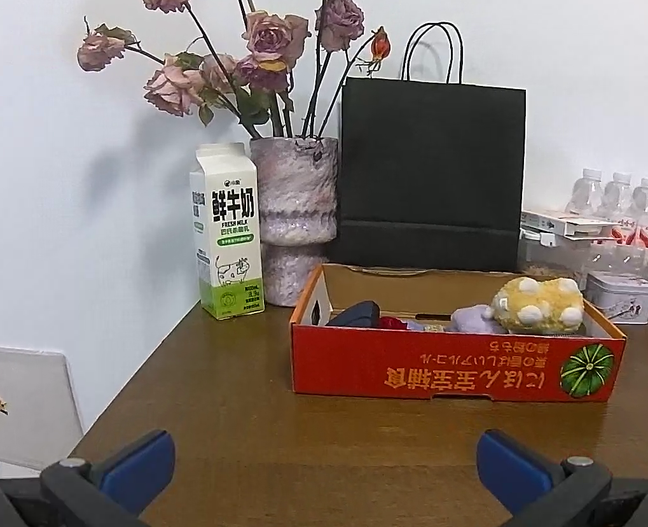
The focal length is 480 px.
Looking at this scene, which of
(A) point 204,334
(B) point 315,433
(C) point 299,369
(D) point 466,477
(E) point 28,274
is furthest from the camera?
(E) point 28,274

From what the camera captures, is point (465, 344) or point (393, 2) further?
point (393, 2)

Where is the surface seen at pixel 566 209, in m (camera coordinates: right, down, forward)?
(0.406, -0.100, 0.722)

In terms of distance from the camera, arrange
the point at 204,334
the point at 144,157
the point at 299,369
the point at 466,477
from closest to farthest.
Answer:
the point at 466,477 < the point at 299,369 < the point at 204,334 < the point at 144,157

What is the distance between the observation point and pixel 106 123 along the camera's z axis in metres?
0.746

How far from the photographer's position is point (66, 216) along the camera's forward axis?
790mm

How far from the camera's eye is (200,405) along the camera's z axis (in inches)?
16.34

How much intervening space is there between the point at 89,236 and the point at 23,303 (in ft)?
0.768

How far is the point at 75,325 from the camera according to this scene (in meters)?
0.841

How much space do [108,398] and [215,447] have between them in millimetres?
645

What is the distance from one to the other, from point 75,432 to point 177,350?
588mm

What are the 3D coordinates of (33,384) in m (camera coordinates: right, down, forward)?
(-0.638, 0.247, 0.874)

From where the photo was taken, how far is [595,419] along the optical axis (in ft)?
1.236

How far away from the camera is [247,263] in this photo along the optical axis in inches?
24.90

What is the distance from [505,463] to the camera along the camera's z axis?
0.374 feet

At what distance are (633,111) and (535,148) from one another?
0.697 feet

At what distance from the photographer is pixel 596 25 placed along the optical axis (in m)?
0.642

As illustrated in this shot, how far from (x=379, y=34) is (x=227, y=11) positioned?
1.089 feet

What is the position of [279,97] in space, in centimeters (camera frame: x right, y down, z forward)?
(-6.0, -22.6, 61.6)

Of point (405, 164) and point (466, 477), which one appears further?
point (405, 164)

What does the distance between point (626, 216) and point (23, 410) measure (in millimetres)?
1287

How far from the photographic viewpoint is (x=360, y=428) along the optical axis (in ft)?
1.258

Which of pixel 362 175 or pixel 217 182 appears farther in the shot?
pixel 362 175
